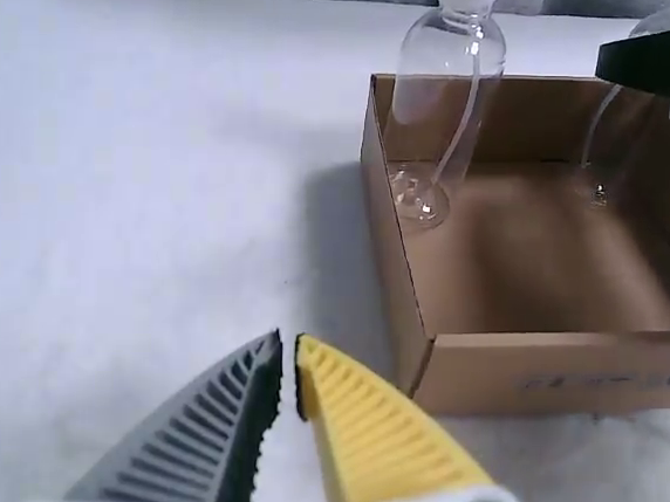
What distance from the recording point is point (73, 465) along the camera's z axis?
189 mm

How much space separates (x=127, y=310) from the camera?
0.23m

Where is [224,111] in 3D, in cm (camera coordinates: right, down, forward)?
(-6.9, -8.7, 32.6)

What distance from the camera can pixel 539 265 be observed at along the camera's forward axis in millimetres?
257

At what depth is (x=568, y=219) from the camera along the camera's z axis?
0.28 meters

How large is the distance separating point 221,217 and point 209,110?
0.09 m

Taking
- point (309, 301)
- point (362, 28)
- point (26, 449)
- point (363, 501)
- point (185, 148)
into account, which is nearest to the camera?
point (363, 501)

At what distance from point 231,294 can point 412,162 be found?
11.0cm

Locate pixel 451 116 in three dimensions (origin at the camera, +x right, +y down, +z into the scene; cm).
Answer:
(5.0, -5.8, 22.9)

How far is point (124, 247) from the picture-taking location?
0.25 meters

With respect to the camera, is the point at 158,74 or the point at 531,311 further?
the point at 158,74

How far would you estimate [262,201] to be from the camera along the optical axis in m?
0.28

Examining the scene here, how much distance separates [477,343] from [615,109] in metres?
0.19

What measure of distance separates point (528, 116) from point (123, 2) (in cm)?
32.0

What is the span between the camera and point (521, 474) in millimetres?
195

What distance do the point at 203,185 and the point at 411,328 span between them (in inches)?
5.94

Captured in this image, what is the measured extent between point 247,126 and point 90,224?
0.11m

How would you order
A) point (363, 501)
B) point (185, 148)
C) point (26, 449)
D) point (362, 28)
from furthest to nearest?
point (362, 28), point (185, 148), point (26, 449), point (363, 501)

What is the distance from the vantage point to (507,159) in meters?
0.30

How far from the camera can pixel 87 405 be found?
203 millimetres

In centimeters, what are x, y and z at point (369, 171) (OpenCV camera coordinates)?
(1.7, -4.0, 26.7)

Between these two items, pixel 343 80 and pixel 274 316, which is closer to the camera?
pixel 274 316

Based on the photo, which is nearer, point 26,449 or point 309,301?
point 26,449
